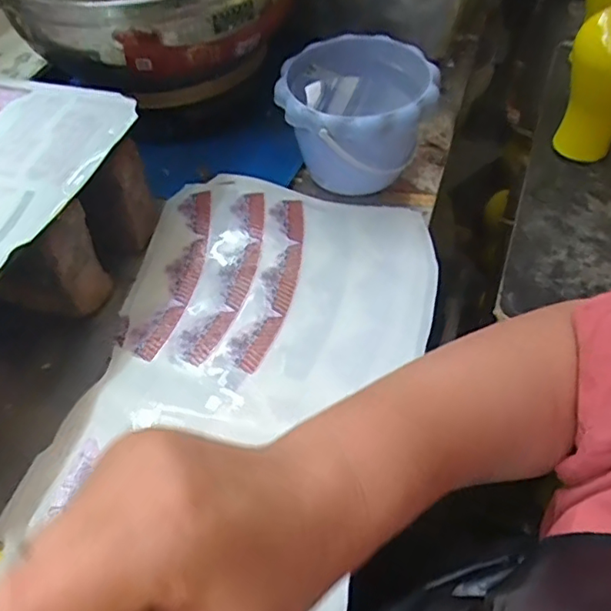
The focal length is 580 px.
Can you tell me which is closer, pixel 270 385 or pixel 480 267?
pixel 270 385

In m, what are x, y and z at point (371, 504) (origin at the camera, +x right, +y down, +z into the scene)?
(0.025, 0.075, 0.220)

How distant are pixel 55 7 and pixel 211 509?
1.695 ft

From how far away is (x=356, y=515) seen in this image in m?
0.21

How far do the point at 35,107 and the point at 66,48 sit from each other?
69 millimetres

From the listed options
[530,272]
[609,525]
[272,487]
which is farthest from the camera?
[530,272]

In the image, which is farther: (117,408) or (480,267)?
(480,267)

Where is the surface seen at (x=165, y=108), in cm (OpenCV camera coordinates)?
(-15.1, -21.1, 62.6)

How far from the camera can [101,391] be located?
0.49 meters

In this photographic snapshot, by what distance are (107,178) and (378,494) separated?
387mm

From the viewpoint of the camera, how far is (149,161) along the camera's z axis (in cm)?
64.7

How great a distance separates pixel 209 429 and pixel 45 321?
0.619 ft

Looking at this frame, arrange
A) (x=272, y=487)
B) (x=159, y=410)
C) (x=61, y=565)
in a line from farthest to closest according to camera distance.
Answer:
(x=159, y=410) > (x=272, y=487) > (x=61, y=565)

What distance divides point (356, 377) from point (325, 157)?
22.4 centimetres

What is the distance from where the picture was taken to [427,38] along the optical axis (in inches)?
29.88

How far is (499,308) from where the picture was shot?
0.63m

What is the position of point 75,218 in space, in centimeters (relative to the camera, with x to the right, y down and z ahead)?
(-18.8, -7.2, 47.9)

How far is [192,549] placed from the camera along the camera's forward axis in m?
0.16

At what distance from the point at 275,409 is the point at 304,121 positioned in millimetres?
264

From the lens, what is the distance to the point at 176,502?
15.9 centimetres

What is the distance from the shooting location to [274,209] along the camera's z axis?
601 mm

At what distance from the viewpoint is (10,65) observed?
29.24 inches

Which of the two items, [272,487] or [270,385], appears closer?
[272,487]
